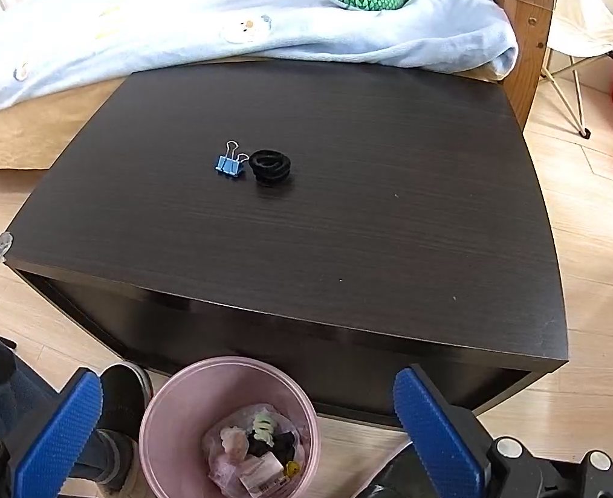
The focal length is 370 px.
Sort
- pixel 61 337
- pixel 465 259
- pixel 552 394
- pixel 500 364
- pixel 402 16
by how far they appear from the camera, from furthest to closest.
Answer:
pixel 61 337 > pixel 552 394 > pixel 402 16 > pixel 465 259 > pixel 500 364

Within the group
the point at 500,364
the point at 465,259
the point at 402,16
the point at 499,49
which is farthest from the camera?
the point at 402,16

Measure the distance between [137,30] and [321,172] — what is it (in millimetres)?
513

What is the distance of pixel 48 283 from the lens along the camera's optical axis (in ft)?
1.333

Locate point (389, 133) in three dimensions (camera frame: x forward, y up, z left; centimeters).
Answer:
(37.9, 12.2, -9.1)

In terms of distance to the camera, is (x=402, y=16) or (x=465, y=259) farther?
(x=402, y=16)

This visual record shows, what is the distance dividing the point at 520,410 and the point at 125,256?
0.671m

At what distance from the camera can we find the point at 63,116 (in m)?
0.652

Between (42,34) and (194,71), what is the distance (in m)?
0.843

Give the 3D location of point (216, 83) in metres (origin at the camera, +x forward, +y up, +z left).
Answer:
(0.476, 0.234, 0.118)

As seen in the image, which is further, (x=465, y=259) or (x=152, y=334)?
(x=152, y=334)

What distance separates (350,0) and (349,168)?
1.093ft

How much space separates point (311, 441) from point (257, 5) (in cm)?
71.9

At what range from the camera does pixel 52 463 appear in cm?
6.2

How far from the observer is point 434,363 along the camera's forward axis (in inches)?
12.52

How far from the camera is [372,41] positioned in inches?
18.24

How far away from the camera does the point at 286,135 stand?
1.272 ft

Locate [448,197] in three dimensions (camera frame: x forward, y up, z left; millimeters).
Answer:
(322, 48, -131)

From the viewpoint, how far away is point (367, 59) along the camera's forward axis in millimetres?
469

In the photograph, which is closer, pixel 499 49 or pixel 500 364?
pixel 500 364

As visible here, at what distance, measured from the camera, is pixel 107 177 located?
1.235ft

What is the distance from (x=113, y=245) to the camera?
12.39 inches

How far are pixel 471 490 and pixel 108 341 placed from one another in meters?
0.620
